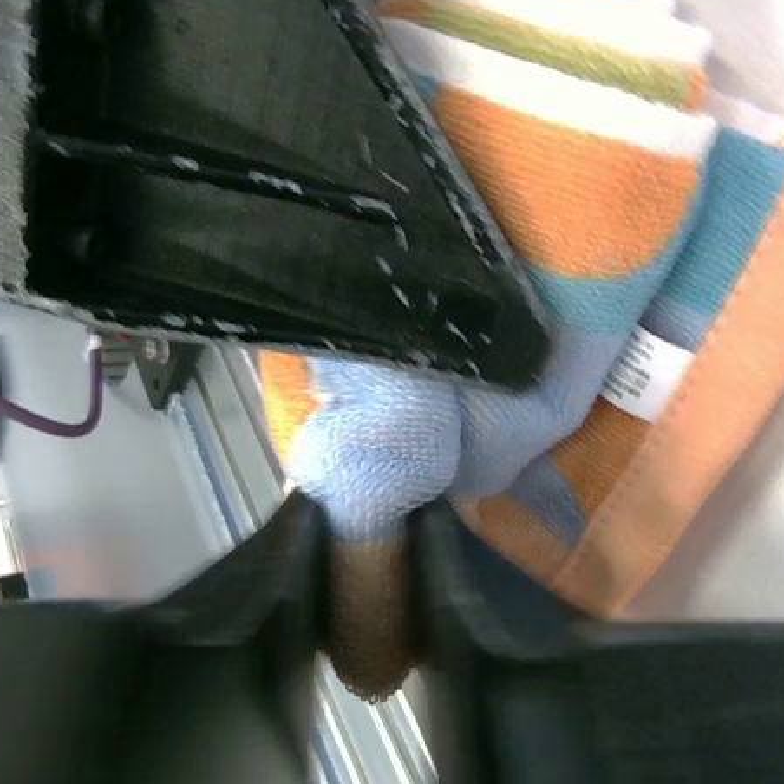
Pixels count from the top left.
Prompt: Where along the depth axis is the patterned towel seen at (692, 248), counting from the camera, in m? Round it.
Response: 0.11 metres

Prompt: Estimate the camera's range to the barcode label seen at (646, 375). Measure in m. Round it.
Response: 0.12 metres

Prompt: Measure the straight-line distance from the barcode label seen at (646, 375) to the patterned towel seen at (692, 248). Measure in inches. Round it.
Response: 1 inch

